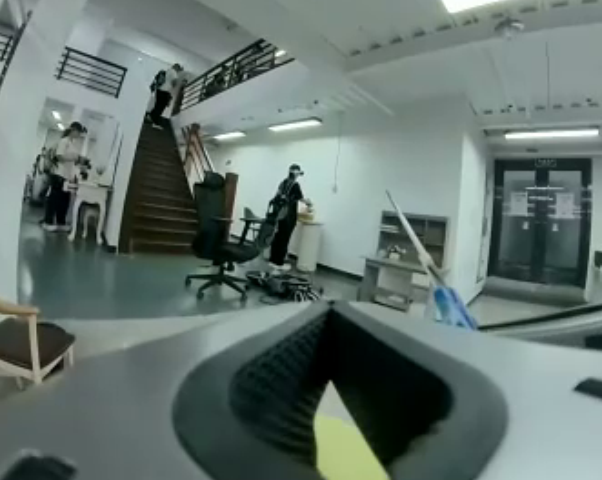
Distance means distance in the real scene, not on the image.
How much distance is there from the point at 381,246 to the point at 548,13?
2.906 metres

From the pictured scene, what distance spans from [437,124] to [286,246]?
8.267 feet

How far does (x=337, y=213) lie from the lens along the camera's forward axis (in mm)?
3893

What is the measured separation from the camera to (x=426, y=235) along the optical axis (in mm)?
2943

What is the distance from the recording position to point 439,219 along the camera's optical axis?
9.307 feet

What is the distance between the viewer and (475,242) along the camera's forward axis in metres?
3.463

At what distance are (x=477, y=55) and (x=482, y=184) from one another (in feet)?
7.153

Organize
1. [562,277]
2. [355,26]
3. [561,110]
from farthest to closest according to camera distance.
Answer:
[562,277] → [561,110] → [355,26]

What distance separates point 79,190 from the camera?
9.434 ft

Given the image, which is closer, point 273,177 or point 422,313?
point 422,313

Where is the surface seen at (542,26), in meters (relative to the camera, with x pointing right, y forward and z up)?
(1.665, 1.072, 1.374)

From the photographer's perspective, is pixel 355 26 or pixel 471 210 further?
pixel 471 210

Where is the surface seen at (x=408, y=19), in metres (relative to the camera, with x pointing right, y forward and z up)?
(0.825, 1.576, 1.693)

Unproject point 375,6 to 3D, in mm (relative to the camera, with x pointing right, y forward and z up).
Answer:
(538, 1519, 1729)

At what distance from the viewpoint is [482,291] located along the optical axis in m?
4.317

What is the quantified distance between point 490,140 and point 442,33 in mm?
2870

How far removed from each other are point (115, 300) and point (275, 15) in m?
2.492

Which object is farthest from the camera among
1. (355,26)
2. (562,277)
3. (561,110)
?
(562,277)

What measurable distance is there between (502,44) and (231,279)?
3218 millimetres

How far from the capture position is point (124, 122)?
3081 millimetres

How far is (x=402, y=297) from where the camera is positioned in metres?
3.034

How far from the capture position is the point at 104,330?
1.550 metres
